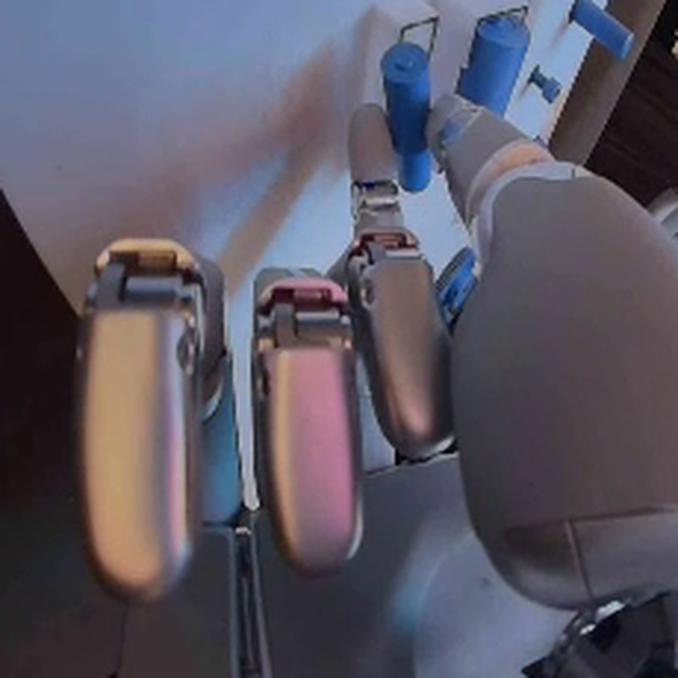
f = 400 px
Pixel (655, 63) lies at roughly 1475 mm from the camera.
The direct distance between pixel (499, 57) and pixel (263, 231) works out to 104 mm.
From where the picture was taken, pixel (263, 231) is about 148 mm away.
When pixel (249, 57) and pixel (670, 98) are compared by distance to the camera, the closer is pixel (249, 57).
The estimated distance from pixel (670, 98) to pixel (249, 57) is 2356 mm.
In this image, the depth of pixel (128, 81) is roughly 81 mm.
